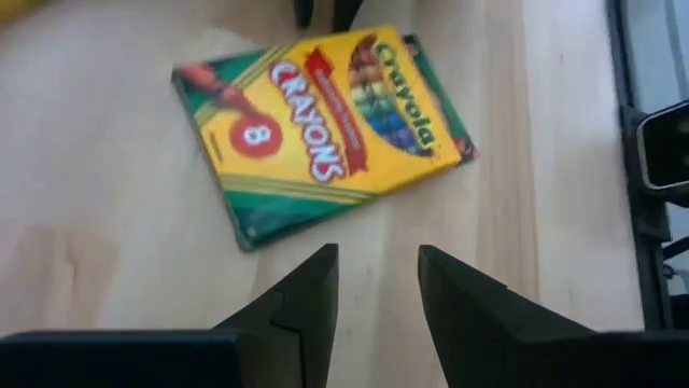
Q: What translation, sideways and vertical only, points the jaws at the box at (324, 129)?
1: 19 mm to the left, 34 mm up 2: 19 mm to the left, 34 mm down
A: 1
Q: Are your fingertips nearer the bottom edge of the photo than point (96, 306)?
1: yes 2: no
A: 2
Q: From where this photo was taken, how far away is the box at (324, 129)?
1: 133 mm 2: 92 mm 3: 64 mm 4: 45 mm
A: 1
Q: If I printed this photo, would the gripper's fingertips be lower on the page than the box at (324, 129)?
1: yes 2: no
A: 1
